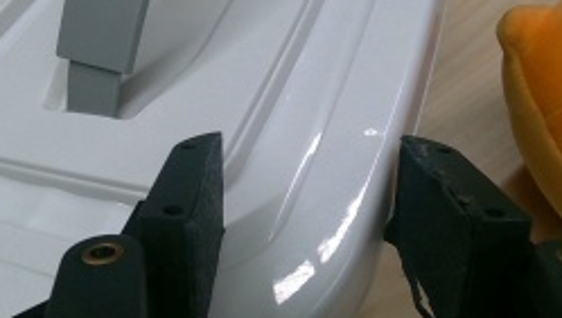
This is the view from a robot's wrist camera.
[request] Quick one: the surface at (384, 57) or the surface at (558, 107), which is farther out from the camera?
[reply] the surface at (558, 107)
[request] In the actual world, the surface at (411, 28) is how far from the surface at (396, 23)? Answer in millimetres.
[reply] 6 millimeters
[request] What's the depth to the surface at (57, 213)? Answer in millimetres.
[reply] 157 millimeters
[request] Can you tell if the surface at (384, 21) is more than 110 millimeters away from the camera? Write 1 for yes and 0 for no.
[reply] 1
[request] What's the depth of the surface at (364, 46) in this frame? Answer in millimetres.
[reply] 141 millimeters
